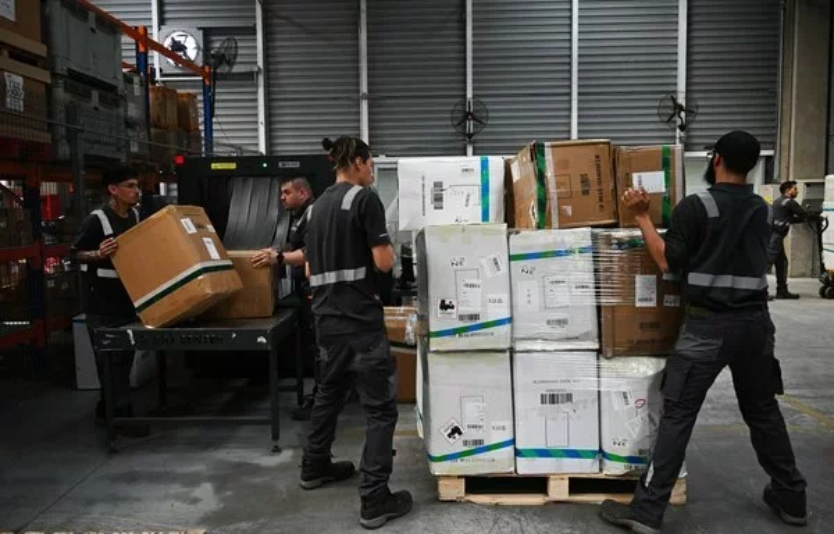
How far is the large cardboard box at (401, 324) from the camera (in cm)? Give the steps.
Endpoints: (401, 306), (401, 344)
Physical size ~ 29.4 cm
Apparent size = 344 - 306 = 38 px
Focal length ~ 650 px
Distance = focal length * physical size / apparent size = 650 * 29.4 / 38 = 502.9 cm
